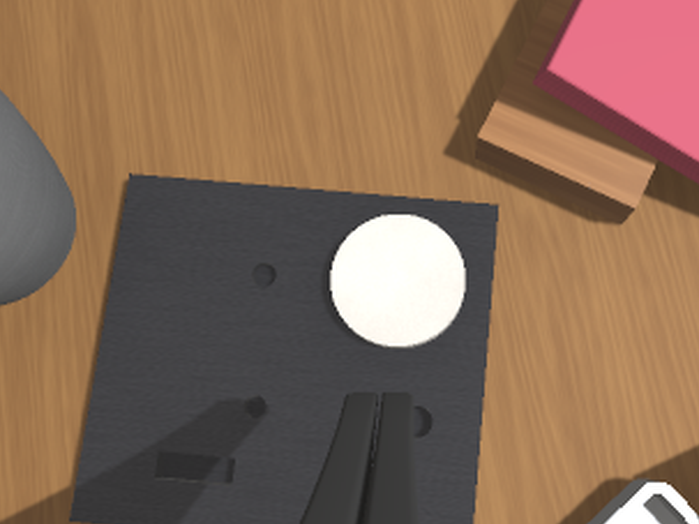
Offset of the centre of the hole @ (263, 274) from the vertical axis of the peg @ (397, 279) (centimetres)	4.5
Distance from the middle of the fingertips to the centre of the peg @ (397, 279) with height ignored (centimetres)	4.2
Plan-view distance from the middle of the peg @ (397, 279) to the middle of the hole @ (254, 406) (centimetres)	6.2
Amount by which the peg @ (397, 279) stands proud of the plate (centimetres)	0.6
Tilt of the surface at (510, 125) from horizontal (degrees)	0
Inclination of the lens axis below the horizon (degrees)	75
